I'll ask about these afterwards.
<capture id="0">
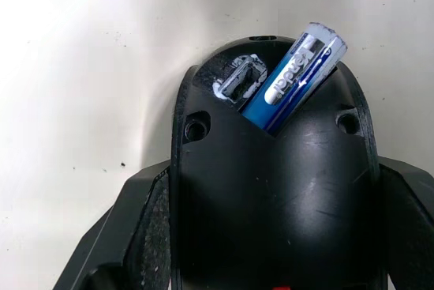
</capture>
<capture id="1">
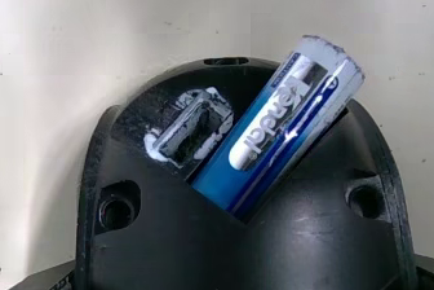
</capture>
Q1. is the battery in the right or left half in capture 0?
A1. right

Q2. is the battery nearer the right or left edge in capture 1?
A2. right

